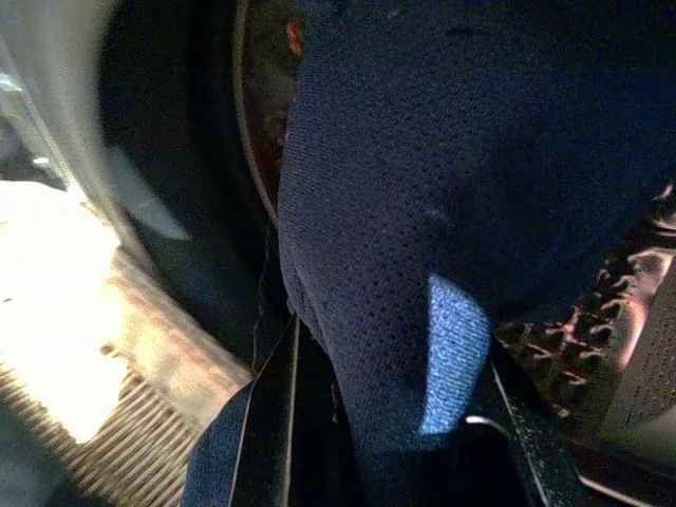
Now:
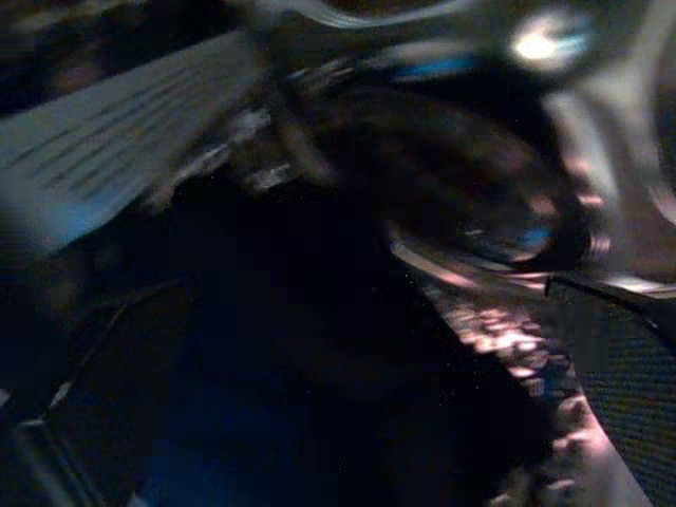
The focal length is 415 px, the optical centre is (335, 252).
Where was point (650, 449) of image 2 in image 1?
on the gripper
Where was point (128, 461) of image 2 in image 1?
on the gripper
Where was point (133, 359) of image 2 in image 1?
on the gripper
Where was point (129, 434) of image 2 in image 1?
on the gripper
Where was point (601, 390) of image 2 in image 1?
on the gripper
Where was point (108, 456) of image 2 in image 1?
on the gripper
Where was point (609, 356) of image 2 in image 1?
on the gripper
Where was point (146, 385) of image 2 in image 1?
on the gripper
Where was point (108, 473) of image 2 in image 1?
on the gripper
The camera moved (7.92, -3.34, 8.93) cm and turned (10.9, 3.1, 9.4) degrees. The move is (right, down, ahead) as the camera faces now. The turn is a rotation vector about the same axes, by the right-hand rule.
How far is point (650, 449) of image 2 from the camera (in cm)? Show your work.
Match in image 1: it moves with the camera, so can't triangulate
Depth by eye ≈ 7.2 cm
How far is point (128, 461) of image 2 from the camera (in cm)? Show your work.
Match in image 1: it moves with the camera, so can't triangulate
Depth by eye ≈ 7.4 cm
